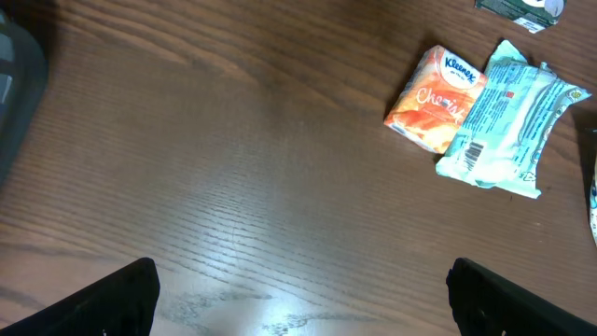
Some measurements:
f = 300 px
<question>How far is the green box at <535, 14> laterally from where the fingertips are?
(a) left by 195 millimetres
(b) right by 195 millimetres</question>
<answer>(b)</answer>
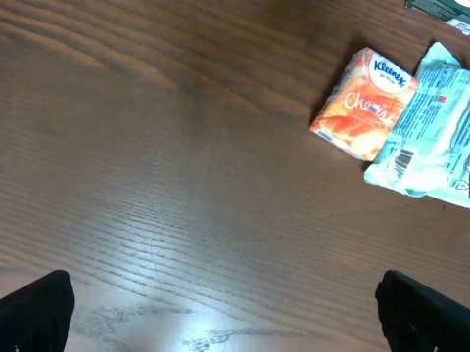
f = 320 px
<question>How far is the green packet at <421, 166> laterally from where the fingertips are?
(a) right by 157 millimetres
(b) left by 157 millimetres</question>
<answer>(a)</answer>
